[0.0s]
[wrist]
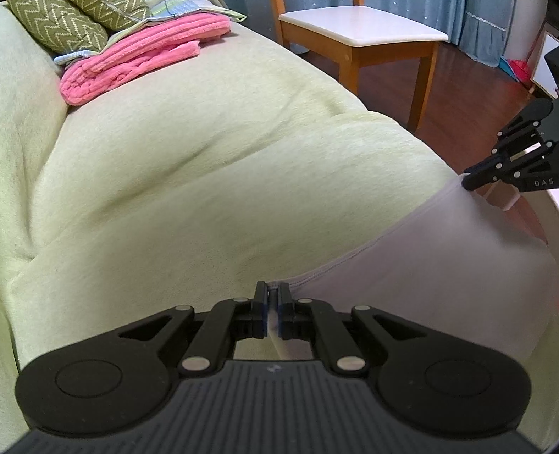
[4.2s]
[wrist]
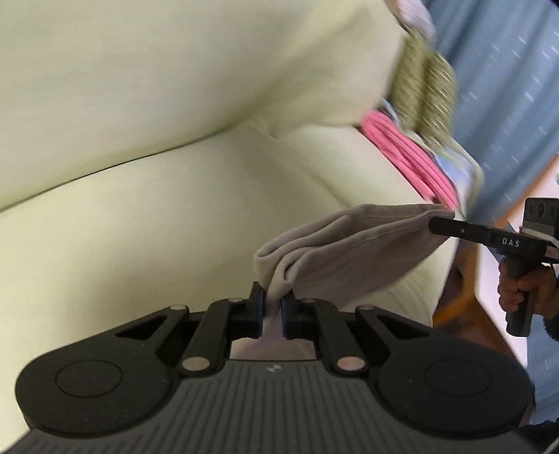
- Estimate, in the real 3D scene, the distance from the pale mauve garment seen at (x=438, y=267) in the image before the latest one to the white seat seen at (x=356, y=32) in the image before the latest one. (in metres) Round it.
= 0.56
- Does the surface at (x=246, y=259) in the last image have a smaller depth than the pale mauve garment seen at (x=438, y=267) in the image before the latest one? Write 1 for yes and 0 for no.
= 0
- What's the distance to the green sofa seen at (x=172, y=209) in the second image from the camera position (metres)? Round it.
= 0.36
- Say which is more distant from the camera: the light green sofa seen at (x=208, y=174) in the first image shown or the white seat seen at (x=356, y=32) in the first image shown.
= white seat
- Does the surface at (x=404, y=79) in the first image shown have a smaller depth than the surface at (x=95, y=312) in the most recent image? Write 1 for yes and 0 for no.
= 0
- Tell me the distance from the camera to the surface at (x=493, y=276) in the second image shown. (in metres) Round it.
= 0.68
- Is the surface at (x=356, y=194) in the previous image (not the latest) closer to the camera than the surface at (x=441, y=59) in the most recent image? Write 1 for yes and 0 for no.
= 1
